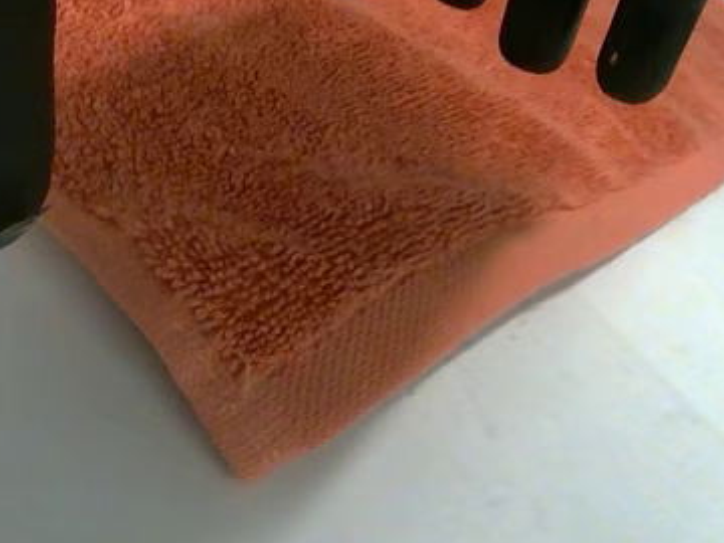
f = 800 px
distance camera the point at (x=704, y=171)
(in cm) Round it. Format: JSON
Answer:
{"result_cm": 28}
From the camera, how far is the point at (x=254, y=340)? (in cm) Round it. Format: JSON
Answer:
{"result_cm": 15}
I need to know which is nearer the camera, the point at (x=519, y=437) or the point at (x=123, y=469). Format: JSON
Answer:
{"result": "point at (x=123, y=469)"}
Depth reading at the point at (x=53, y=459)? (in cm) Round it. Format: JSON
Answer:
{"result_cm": 12}
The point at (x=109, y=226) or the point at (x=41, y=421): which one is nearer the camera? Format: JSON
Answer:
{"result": "point at (x=41, y=421)"}
